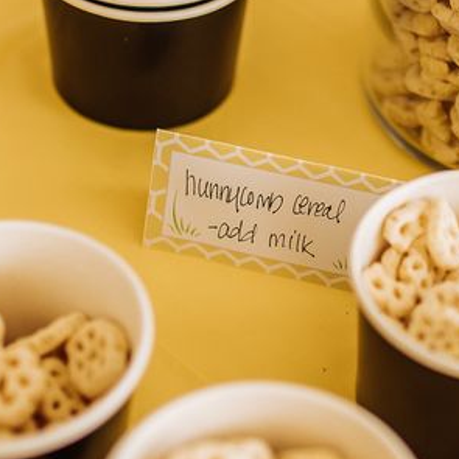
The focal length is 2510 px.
Tell me how far into the scene the black paper bowl at x=283, y=422 sits, measured from the camera. In centimetres, please. Round it.

74 cm

What's the depth of the handwritten label card at x=254, y=207 in this frame, in centimetres? Round it.

86 cm

How far is the handwritten label card at x=254, y=207 located from the black paper bowl at x=283, y=422, in centimetres? Round it.

13 cm

